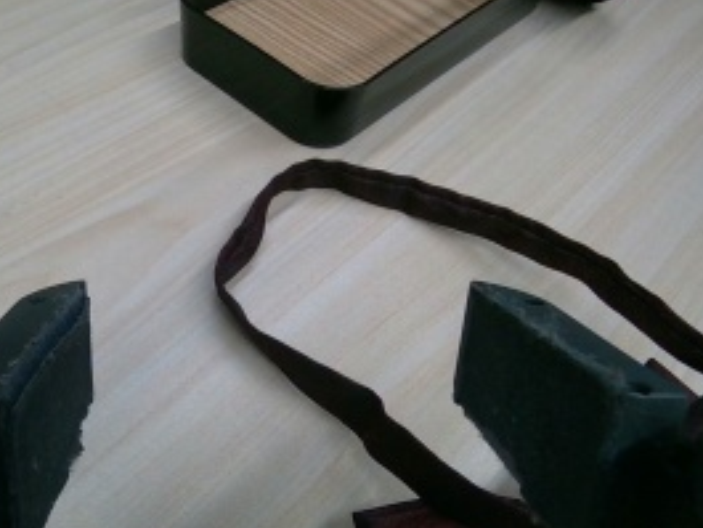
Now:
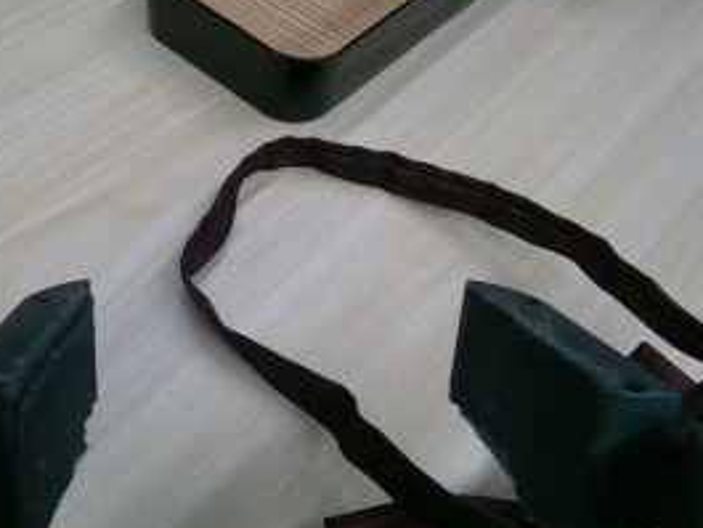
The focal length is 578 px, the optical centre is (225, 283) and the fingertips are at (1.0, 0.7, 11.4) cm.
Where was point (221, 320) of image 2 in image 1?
[252, 325]
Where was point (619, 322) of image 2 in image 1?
[629, 339]
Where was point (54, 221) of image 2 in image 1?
[92, 229]
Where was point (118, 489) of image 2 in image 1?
[151, 481]
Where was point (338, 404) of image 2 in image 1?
[363, 405]
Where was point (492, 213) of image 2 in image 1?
[506, 236]
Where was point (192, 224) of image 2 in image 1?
[224, 236]
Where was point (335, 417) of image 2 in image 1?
[360, 418]
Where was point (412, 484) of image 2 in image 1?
[439, 479]
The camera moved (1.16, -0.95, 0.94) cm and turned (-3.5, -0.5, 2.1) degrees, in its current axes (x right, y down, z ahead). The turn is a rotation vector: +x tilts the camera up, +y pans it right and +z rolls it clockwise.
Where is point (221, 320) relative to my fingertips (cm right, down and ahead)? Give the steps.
Match in image 1: (252, 325)
Lens distortion: small
Without the rotation = (252, 325) rotated by (3.5, 0.5, -2.1) degrees = (258, 289)
Shift in x = 258 - 221 = 37 px
Pixels from centre = 258 - 225 = 33 px
Depth = (focal length * move right - pixels from centre * move ahead) / shift = (578 * 1.16 - 33 * 0.94) / 37 = (670.48 - 31.02) / 37 = 639.46 / 37 = 17.3 cm
Right of the camera = (x - centre x) * depth / focal length = (221 - 225) * 17.3 / 578 = -0.1 cm
Down from the camera = (y - centre y) * depth / focal length = (320 - 283) * 17.3 / 578 = 1.1 cm
Offset = (right, down, depth) - fingertips = (-0.1, 1.1, 17.3) - (1.0, 0.7, 11.4) = (-1.1, 0.4, 5.9) cm
Between the fingers? no
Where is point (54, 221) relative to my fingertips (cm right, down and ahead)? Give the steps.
Match in image 1: (92, 229)
Lens distortion: small
Without the rotation = (92, 229) rotated by (3.5, 0.5, -2.1) degrees = (94, 198)
Shift in x = 94 - 54 = 40 px
Pixels from centre = 94 - 225 = -131 px
Depth = (focal length * move right - pixels from centre * move ahead) / shift = (578 * 1.16 - (-131) * 0.94) / 40 = (670.48 - (-123.14)) / 40 = 793.62 / 40 = 19.8 cm
Right of the camera = (x - centre x) * depth / focal length = (54 - 225) * 19.8 / 578 = -5.9 cm
Down from the camera = (y - centre y) * depth / focal length = (221 - 283) * 19.8 / 578 = -2.1 cm
Offset = (right, down, depth) - fingertips = (-5.9, -2.1, 19.8) - (1.0, 0.7, 11.4) = (-6.9, -2.8, 8.4) cm
Between the fingers? no
